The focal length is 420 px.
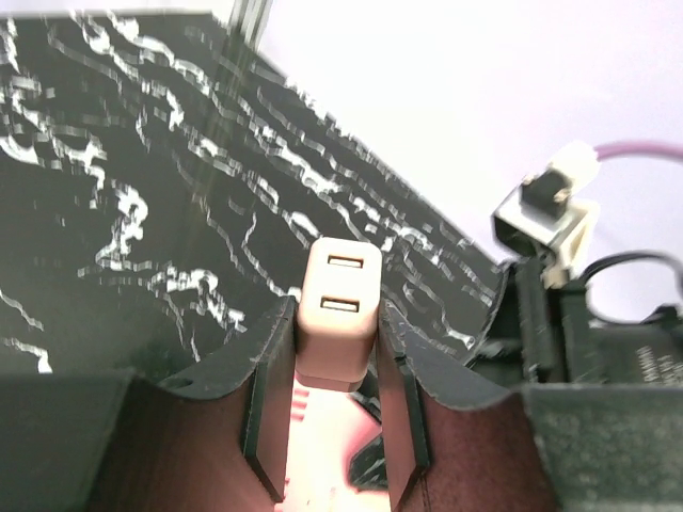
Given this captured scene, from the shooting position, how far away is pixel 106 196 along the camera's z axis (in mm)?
271

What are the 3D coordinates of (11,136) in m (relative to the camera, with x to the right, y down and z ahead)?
(-0.215, -0.080, 0.266)

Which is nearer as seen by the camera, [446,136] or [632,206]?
[632,206]

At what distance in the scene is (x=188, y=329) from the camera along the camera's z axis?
243 millimetres

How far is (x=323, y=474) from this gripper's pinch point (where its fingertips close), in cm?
8.4

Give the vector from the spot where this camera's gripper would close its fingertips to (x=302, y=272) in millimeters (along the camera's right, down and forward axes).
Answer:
(-28, -10, 157)

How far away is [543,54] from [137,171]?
35.4 cm

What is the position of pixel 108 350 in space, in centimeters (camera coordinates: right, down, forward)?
(-12.3, 4.8, 21.7)

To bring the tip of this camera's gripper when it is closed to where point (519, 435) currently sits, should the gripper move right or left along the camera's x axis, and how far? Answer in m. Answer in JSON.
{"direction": "right", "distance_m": 0.019}

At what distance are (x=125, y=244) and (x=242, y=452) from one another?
0.225 m

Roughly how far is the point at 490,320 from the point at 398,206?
242mm

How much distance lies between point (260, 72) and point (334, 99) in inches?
3.40

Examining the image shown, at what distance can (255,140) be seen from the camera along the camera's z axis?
1.222ft

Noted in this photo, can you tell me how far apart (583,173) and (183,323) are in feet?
0.758

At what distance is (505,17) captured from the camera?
369 mm

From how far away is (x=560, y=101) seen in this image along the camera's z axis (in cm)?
37.6

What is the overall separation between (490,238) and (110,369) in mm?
363

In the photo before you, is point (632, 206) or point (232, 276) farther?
point (632, 206)

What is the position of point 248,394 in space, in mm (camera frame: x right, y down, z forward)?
(-17, 24, 75)

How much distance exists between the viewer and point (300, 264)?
1.016 feet

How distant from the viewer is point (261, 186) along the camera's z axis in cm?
34.1

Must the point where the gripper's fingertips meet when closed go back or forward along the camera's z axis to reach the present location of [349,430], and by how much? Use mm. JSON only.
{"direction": "forward", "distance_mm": 48}

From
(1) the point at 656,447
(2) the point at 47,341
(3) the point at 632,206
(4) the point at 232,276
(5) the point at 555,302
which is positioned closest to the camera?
(1) the point at 656,447

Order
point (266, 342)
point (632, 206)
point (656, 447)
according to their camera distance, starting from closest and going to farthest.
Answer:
point (656, 447) < point (266, 342) < point (632, 206)

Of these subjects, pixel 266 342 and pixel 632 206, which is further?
pixel 632 206

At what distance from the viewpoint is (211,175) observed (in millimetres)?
324

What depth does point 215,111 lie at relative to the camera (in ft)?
1.220
